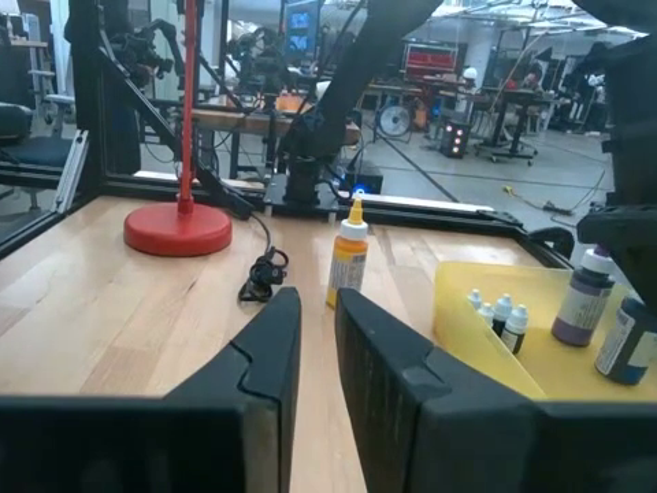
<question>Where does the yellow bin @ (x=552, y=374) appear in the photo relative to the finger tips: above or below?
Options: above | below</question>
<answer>below</answer>
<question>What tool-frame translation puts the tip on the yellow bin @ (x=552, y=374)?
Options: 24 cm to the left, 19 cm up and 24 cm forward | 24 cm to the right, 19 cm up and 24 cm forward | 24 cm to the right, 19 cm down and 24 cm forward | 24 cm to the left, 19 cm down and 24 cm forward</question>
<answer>24 cm to the right, 19 cm down and 24 cm forward</answer>
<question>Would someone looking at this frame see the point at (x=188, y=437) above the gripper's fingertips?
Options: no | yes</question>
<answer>no</answer>
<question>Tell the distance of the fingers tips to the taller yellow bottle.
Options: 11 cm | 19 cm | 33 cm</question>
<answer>33 cm</answer>
